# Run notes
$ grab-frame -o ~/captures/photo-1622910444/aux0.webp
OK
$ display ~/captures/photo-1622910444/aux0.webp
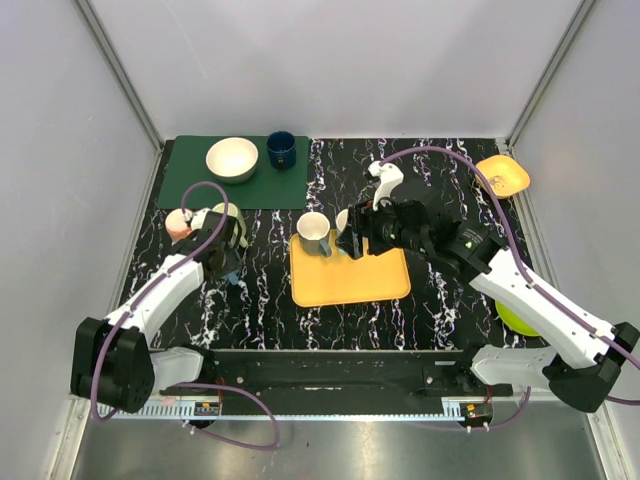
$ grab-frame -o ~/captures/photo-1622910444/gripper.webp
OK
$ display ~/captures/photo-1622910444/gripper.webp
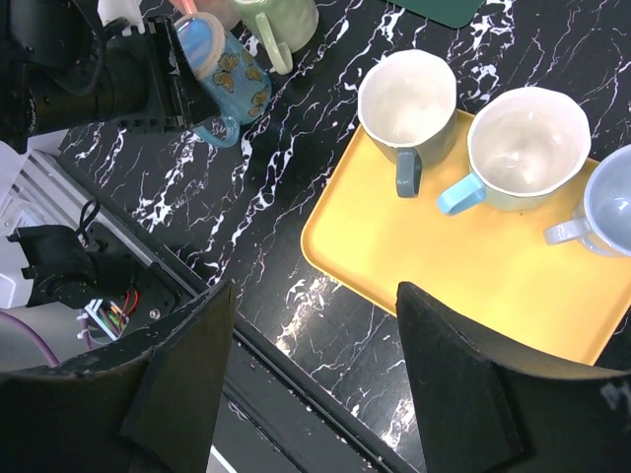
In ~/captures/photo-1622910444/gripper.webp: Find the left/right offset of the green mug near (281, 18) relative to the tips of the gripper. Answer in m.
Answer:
About 0.040 m left.
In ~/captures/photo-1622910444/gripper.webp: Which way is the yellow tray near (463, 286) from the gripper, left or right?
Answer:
Confirmed: right.
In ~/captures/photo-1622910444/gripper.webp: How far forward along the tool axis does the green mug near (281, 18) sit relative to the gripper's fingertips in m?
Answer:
Something like 0.393 m.
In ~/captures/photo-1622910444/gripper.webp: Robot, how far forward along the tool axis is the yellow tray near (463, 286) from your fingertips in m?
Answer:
0.133 m forward.
